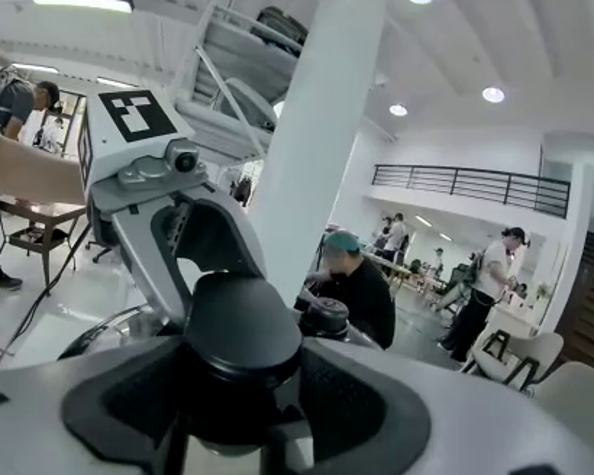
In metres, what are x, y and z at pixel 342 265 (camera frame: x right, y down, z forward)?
(0.271, 0.165, 1.310)

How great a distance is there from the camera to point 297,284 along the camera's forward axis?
0.860 metres

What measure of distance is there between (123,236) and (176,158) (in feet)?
0.241

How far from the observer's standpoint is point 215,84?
1280mm

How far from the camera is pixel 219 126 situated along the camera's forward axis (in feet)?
3.192

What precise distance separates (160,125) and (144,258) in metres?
0.108

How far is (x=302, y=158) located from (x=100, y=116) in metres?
0.673

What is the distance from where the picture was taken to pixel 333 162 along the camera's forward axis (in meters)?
0.787

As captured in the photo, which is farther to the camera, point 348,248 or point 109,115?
point 348,248

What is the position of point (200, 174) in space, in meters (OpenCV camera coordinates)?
(-0.084, -0.057, 0.176)

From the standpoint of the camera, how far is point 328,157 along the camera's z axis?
77.1 cm

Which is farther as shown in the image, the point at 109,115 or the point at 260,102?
the point at 260,102

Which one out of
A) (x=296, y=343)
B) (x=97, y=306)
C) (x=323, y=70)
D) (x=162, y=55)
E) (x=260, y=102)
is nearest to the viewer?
(x=296, y=343)

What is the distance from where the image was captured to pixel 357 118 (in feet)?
2.574

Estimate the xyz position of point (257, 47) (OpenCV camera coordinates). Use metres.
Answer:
(-0.141, -0.903, 0.829)

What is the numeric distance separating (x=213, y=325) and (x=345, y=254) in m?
1.236

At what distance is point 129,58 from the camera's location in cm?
234.5

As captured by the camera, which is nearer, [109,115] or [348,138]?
[109,115]

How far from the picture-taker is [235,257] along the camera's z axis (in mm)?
178

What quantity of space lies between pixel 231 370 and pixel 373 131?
763.8 cm

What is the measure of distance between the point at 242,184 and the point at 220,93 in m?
4.949

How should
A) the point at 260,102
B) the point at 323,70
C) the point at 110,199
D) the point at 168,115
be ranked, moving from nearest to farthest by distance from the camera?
the point at 110,199, the point at 168,115, the point at 323,70, the point at 260,102

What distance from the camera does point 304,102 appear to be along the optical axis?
70.1 centimetres
